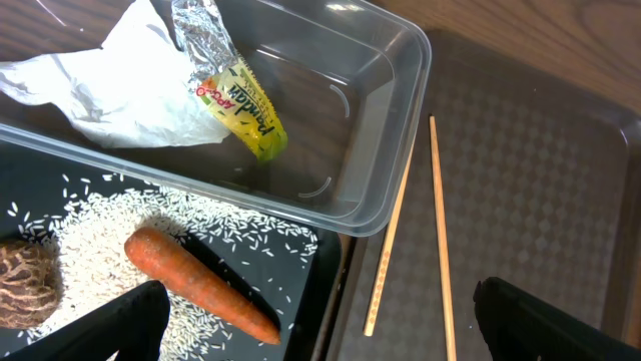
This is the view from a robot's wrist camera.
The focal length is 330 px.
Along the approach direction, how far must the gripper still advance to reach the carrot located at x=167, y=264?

103 mm

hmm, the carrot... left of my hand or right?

left

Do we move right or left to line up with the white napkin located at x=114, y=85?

left

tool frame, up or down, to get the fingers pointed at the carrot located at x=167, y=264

down

